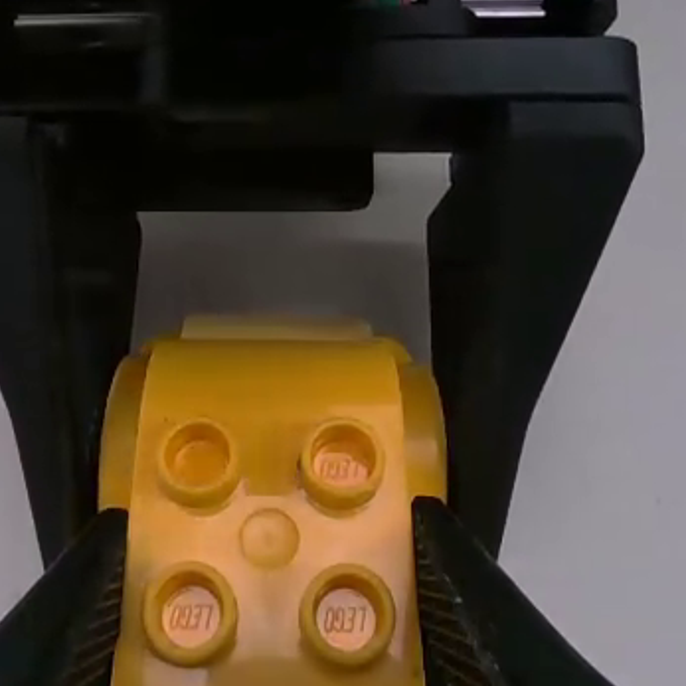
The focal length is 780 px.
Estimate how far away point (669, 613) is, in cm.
13.7
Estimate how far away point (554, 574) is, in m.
0.141
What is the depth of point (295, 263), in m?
0.179
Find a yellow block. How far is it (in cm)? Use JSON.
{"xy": [269, 451], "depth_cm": 9.0}
